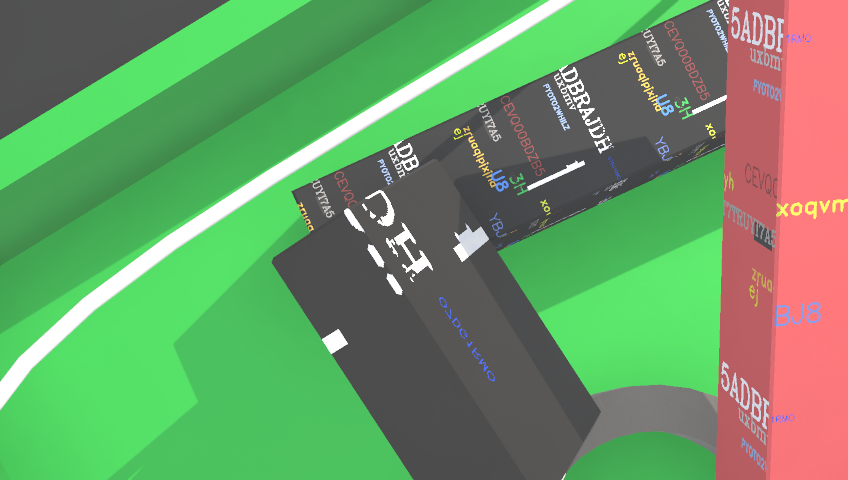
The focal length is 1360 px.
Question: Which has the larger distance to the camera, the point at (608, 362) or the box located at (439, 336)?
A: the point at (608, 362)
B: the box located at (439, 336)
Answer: A

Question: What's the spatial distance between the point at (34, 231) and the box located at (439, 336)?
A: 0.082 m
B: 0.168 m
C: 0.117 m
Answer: B

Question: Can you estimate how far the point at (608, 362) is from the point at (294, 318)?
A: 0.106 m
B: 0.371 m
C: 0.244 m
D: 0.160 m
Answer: A

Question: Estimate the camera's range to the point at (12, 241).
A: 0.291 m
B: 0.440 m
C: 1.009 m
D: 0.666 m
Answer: B

